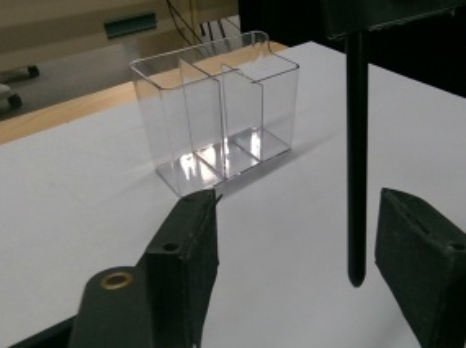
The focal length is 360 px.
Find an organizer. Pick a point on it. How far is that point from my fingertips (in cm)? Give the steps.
Where the fingertips would meet: at (294, 216), depth ~ 11.2 cm
Organizer: at (216, 87), depth ~ 25.4 cm
Forward = object depth - fingertip depth = 25.4 - 11.2 = 14.2 cm
Right of the fingertips ~ -4.2 cm
Down from the fingertips ~ -8.4 cm
Total distance = sqrt(forward**2 + right**2 + down**2) = sqrt(14.2**2 + (-4.2)**2 + (-8.4)**2) = 17.0 cm
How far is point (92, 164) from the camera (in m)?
0.335
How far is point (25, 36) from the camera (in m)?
1.172
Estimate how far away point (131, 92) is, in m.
0.491
